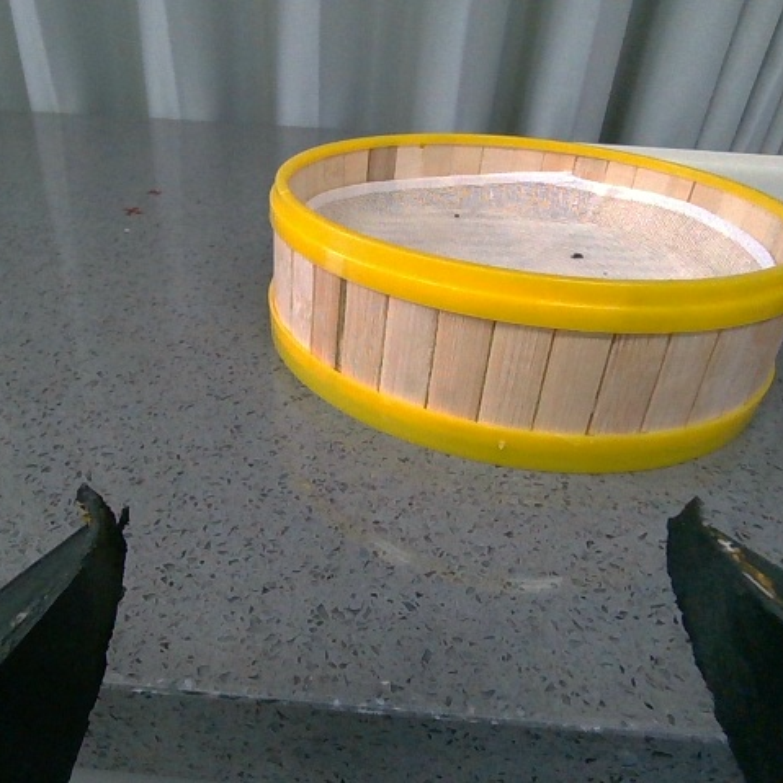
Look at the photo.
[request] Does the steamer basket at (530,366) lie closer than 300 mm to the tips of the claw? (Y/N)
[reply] Y
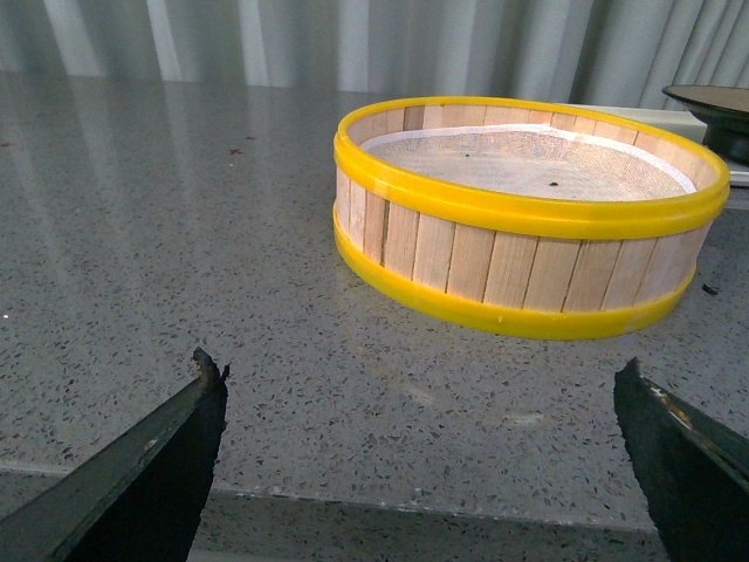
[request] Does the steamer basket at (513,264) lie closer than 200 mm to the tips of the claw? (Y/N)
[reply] Y
